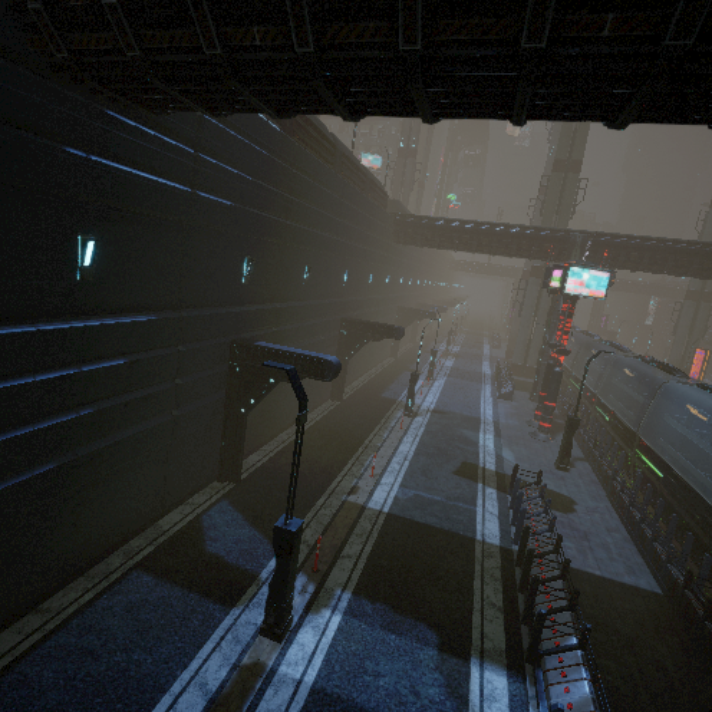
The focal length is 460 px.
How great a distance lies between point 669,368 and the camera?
22.9 m

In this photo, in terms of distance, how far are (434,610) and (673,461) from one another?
528 inches

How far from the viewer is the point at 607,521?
1739 centimetres

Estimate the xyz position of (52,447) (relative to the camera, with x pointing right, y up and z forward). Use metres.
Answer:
(-5.98, -1.79, 8.60)

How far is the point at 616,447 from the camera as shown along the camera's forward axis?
74.9 feet

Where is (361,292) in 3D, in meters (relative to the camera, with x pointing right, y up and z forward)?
(0.21, 4.21, 30.20)

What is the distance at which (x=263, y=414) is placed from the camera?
18.7 meters

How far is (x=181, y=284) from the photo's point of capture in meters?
11.9

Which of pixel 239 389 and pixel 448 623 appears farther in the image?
pixel 239 389

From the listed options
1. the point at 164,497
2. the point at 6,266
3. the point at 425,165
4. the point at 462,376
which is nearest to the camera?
the point at 6,266

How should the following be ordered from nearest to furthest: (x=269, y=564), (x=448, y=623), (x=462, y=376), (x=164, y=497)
1. (x=448, y=623)
2. (x=269, y=564)
3. (x=164, y=497)
4. (x=462, y=376)

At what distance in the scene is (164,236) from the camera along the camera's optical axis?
1089 centimetres

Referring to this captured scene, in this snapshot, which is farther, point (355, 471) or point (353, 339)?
point (353, 339)

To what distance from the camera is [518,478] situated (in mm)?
16710

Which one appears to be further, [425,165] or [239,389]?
[425,165]

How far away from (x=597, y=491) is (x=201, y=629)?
17.0m

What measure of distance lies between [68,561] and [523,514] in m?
12.4

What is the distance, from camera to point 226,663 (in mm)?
8680

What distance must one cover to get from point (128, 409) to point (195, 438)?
148 inches

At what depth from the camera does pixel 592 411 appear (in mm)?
30253

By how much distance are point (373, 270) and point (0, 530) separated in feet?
89.5

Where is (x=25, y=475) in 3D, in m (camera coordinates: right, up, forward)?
(-6.21, -2.24, 8.17)

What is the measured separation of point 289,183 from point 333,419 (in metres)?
12.0
